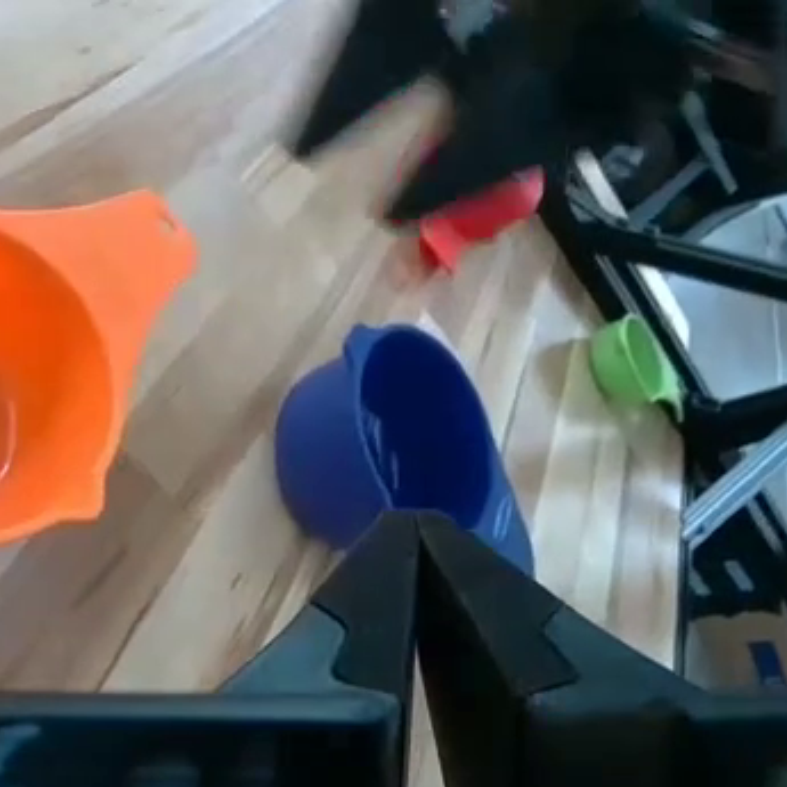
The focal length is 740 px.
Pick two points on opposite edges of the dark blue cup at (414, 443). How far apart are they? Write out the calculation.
Physical size ≈ 9.3 cm
Edges: (276, 425), (498, 454)
Apparent size = √((498 - 276)² + (454 - 425)²) = 224 px
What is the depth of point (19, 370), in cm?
20.8
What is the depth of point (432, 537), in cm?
9.4
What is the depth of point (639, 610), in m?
0.50
